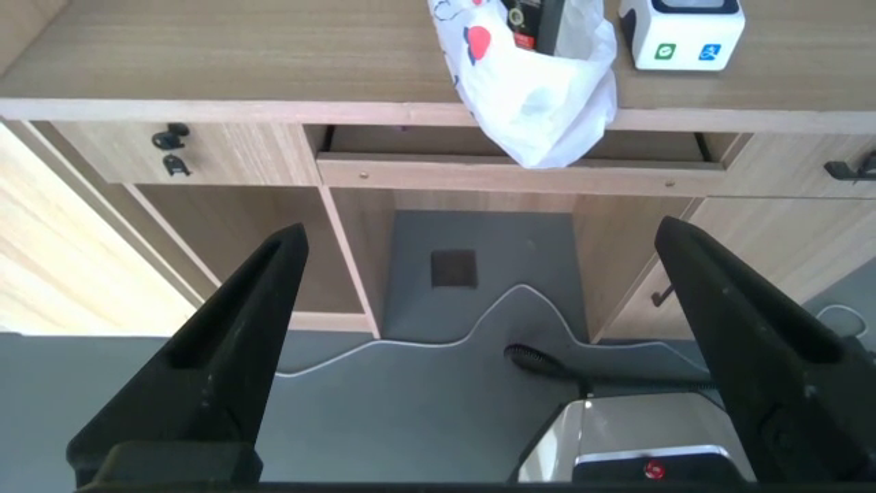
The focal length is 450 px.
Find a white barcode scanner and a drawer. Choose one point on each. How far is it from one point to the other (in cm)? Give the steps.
White barcode scanner: pixel (682, 33), depth: about 45.6 cm
Drawer: pixel (253, 152), depth: about 55.2 cm
Difference in the image plane: about 48.9 cm
Depth difference = 55.2 - 45.6 = 9.6 cm
Total distance = sqrt(difference in the image plane^2 + depth difference^2) = sqrt(48.9^2 + 9.6^2) = 49.8 cm
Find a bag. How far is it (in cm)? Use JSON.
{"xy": [539, 97], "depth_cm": 37.4}
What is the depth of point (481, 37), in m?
0.361
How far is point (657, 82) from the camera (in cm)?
47.3
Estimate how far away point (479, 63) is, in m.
0.370
